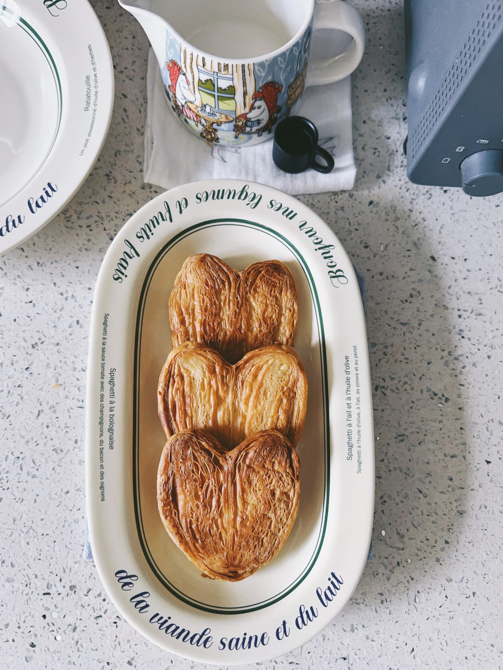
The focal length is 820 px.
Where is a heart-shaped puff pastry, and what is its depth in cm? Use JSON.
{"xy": [228, 499], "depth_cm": 49.0}
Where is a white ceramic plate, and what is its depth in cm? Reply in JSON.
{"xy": [139, 432], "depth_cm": 50.9}
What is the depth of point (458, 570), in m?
0.54
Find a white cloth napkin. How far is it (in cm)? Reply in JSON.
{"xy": [254, 160], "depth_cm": 57.1}
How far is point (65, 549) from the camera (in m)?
0.53
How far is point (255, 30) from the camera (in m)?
0.56
